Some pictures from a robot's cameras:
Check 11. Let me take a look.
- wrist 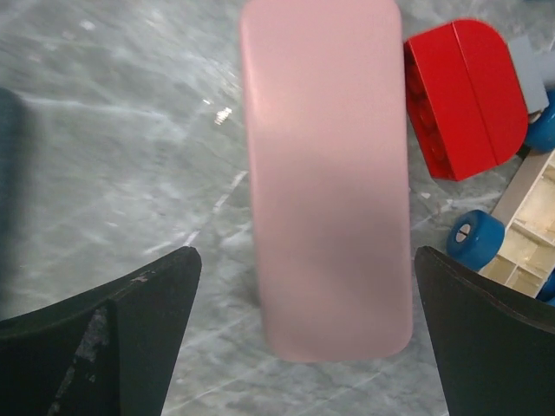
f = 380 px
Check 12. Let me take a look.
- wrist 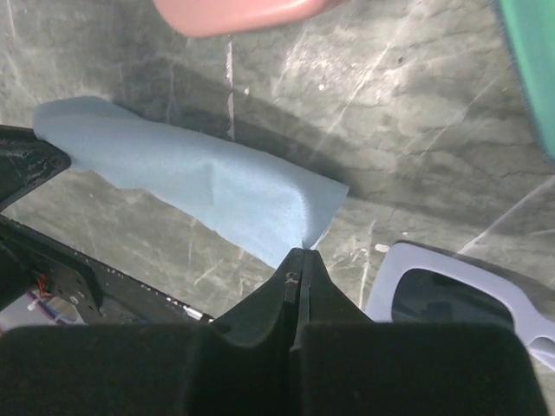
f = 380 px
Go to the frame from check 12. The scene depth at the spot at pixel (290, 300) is 9 cm.
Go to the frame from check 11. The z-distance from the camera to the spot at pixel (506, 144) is 15 cm.
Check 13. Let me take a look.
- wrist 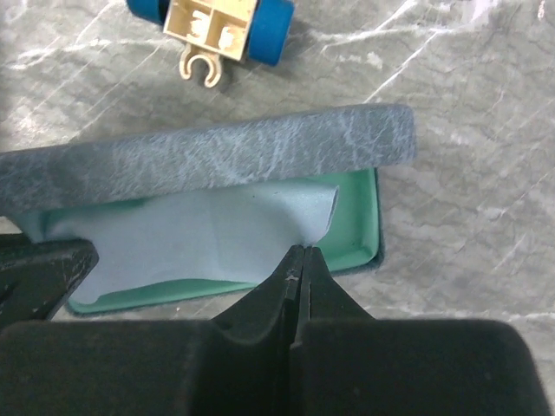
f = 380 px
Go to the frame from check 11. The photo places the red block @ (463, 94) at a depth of 15 cm.
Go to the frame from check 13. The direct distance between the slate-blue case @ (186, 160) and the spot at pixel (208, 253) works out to 7 cm.
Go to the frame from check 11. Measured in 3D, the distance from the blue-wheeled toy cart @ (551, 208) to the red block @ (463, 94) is 8 cm.
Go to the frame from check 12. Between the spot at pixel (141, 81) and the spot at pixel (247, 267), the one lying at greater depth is the spot at pixel (247, 267).
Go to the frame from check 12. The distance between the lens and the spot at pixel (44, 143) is 16 cm.
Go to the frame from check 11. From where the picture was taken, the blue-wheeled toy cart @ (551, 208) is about 17 cm away.
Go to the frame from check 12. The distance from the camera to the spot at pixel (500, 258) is 15 cm.
